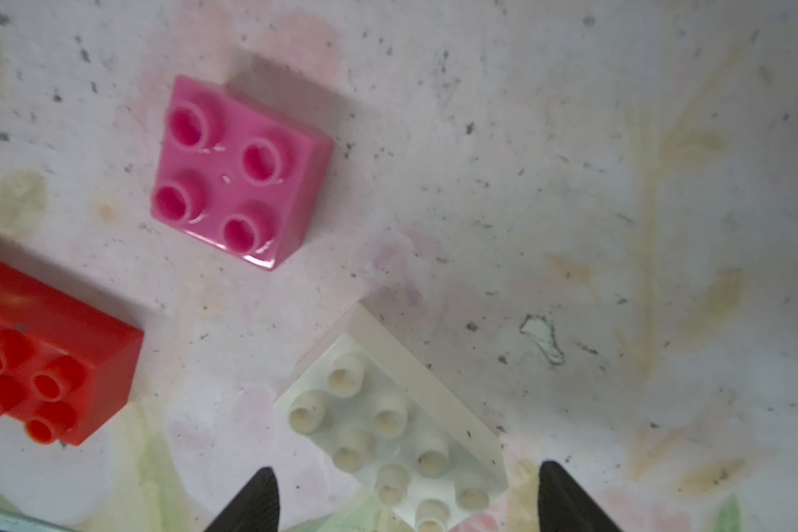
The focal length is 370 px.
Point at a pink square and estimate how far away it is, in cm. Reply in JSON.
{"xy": [238, 171], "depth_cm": 8.3}
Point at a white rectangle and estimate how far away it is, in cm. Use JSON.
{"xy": [394, 439], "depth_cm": 10.1}
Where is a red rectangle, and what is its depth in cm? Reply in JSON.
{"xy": [0, 347], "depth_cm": 9.9}
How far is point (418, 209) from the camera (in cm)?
10.2
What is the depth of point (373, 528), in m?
0.141
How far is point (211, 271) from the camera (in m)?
0.113
